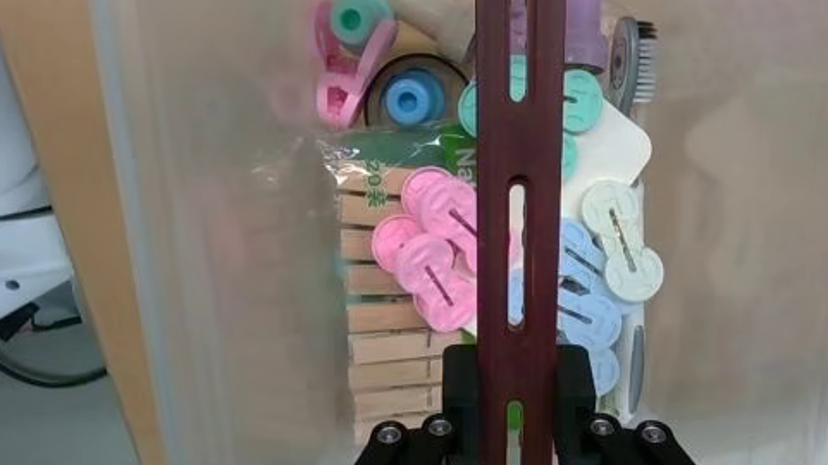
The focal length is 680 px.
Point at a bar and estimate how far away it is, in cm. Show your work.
Location: (519, 142)
Edge pixels: (477, 196), (560, 196)
Apparent span = 560 − 477 = 83 px
True span ≈ 1.9 cm
Depth = focal length × true span / apparent span = 680 × 1.9 / 83 = 15.6 cm
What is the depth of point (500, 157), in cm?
15.4
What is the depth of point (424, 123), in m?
0.27
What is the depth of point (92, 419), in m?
0.92
